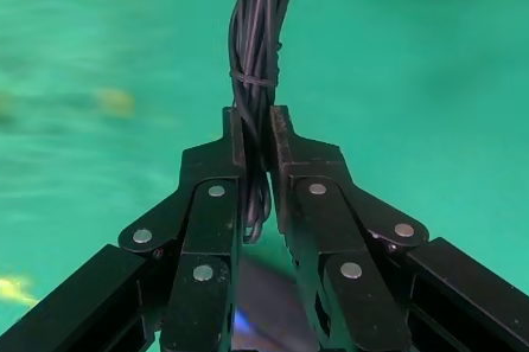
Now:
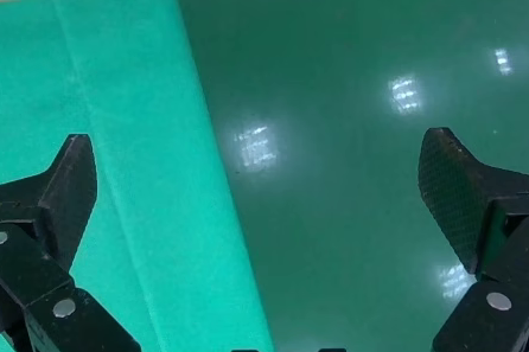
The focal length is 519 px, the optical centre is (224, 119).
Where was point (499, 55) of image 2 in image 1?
out of view
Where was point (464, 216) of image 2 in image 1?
on the gripper
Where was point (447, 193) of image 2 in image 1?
on the gripper
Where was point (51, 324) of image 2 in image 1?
on the gripper
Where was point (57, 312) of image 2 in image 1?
on the gripper
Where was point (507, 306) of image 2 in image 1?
on the gripper
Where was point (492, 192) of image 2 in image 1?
on the gripper
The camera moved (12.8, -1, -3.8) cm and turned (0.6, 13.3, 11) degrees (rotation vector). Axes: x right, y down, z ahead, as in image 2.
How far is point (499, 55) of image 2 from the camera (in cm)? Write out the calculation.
In image 1: out of view, so can't triangulate
Depth by eye ~ 69.2 cm
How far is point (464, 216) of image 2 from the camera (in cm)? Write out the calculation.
In image 1: it moves with the camera, so can't triangulate
Depth by eye ~ 12.5 cm
